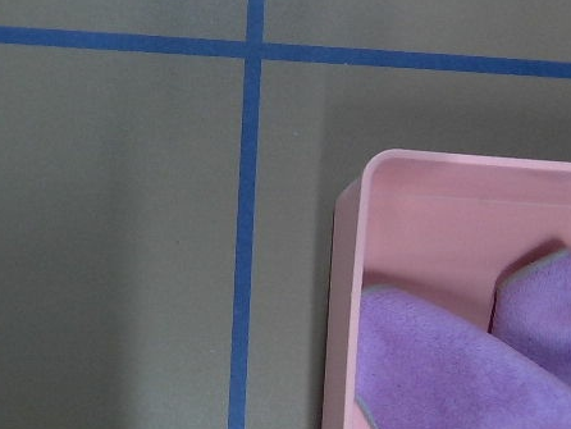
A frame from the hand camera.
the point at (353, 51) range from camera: 36.7 cm
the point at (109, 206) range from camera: 34.6 cm
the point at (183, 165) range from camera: 35.2 cm
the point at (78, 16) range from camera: 34.7 cm
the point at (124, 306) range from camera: 34.6 cm
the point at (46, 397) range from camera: 33.9 cm
